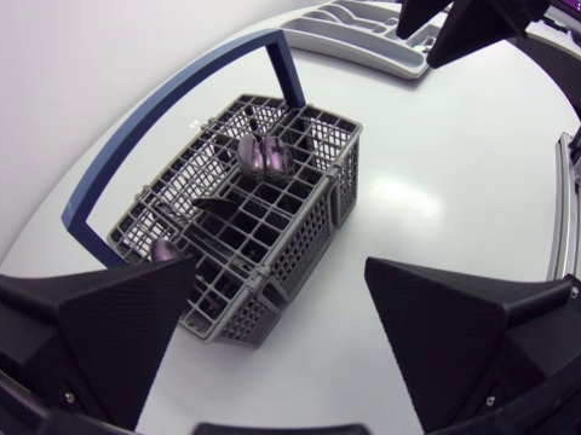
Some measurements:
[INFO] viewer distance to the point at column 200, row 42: 64 centimetres
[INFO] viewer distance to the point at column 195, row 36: 62 centimetres
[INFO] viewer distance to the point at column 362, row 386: 23 centimetres
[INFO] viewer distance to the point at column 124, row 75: 52 centimetres
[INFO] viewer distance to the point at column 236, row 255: 19 centimetres
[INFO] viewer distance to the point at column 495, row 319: 4 centimetres
